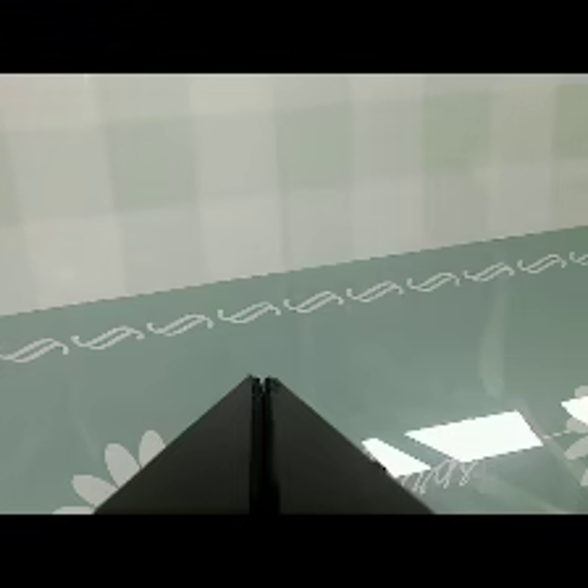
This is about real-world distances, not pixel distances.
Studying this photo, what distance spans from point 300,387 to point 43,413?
128 millimetres

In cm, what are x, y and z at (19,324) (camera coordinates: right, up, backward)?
(-11.4, -0.9, -28.4)

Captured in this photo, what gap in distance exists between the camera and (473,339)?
359 mm

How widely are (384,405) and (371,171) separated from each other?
12.9 centimetres

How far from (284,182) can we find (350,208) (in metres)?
0.04

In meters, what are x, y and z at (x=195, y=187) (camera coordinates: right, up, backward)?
(-0.036, 0.054, -0.291)

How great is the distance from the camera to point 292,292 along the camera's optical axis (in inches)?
12.55

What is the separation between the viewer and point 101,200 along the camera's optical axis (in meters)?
0.28

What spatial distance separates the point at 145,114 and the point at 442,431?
0.24 metres

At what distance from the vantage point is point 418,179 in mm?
323

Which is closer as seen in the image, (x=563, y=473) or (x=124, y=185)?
(x=124, y=185)

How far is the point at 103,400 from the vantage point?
304 millimetres

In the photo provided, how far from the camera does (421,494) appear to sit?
0.38 m

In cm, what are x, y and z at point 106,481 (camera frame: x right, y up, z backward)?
(-8.4, -8.9, -31.5)

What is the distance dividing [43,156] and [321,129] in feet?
0.42

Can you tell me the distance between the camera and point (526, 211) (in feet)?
1.14

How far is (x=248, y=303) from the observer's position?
0.31 meters

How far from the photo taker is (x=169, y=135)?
0.28 meters

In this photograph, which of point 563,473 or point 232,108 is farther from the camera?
point 563,473

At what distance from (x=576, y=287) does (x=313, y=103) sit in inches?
7.65
